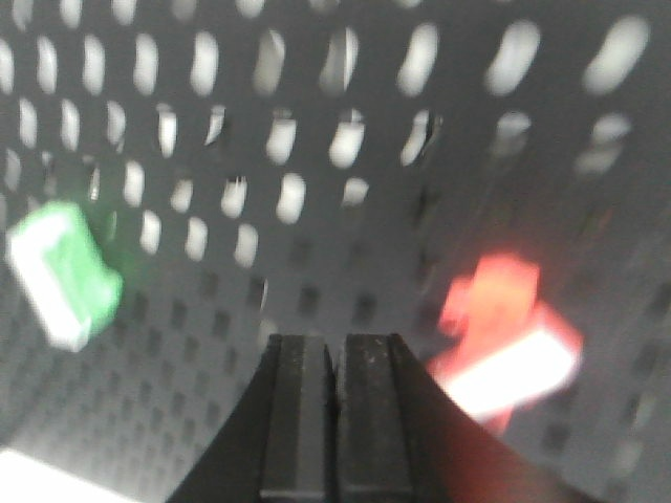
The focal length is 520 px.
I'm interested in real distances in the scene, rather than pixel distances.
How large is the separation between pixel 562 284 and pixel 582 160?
3.0 centimetres

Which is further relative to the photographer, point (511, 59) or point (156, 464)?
point (156, 464)

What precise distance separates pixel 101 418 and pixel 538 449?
189mm

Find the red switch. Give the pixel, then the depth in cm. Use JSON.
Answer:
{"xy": [503, 335], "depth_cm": 12.3}

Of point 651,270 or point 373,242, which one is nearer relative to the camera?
point 651,270

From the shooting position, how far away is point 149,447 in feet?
0.768

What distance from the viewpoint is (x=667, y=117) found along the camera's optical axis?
9.4 cm

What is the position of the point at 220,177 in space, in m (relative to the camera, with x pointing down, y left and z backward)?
(-0.016, 0.031, -0.142)

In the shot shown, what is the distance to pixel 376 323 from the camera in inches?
5.73

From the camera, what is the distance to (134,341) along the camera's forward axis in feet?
0.641

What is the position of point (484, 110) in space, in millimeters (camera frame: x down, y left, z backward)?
(-26, -31, -106)

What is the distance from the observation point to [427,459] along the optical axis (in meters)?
0.071

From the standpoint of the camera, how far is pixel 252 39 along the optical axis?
0.118m

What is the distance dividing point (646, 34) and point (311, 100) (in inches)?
2.60

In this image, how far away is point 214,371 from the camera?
185mm

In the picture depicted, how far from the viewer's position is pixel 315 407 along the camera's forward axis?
87 millimetres

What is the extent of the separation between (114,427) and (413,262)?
178 millimetres

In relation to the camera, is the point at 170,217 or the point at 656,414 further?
the point at 170,217
